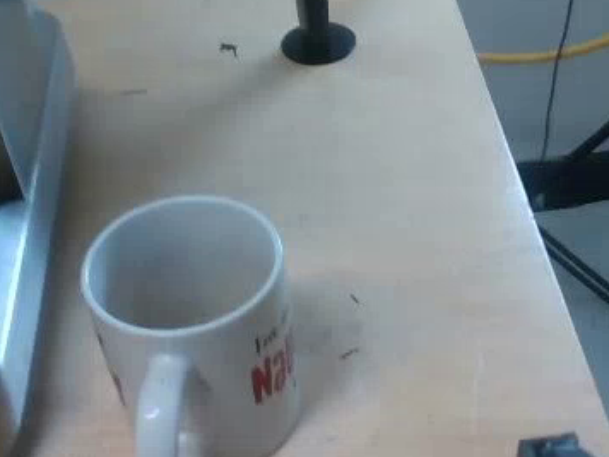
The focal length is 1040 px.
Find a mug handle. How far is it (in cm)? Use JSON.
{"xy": [168, 451], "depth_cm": 38.6}
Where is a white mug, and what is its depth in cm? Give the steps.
Position in the image: (183, 276)
Edges: (114, 380), (290, 328)
Size in the image = √((290 - 114)² + (380 - 328)²) = 184 px
Real size ≈ 7.5 cm
Distance = focal length × real size / size in the image = 1040 × 7.5 / 184 = 42.4 cm
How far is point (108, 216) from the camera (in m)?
0.596
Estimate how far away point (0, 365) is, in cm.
45.2
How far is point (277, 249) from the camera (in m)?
0.424
